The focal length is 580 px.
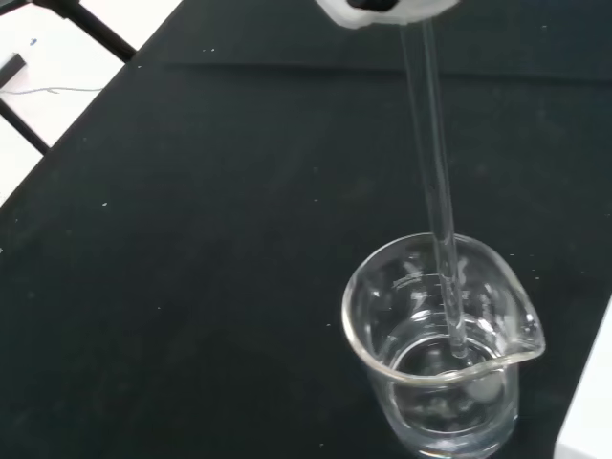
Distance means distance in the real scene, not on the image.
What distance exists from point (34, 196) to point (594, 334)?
43.8cm

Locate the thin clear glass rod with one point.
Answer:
[436, 182]

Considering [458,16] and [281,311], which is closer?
[281,311]

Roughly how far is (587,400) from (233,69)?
1.424ft

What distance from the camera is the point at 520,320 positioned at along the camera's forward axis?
0.724 feet

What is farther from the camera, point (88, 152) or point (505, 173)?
point (88, 152)

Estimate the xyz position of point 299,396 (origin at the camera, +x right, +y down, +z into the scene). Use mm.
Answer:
(-5, 92, 325)

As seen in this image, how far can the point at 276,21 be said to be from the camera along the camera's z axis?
0.576 metres

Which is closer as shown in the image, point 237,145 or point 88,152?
point 237,145

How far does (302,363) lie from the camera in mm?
337

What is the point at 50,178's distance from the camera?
0.515 metres

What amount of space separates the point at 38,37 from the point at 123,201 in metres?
2.178

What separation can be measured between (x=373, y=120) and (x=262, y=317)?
0.598ft

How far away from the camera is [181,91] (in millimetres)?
544

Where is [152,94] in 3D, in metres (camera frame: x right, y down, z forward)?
(-0.147, -0.129, 0.554)

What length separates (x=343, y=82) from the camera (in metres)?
0.488

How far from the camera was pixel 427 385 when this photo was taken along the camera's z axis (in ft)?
0.686

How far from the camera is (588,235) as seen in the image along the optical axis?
340 millimetres
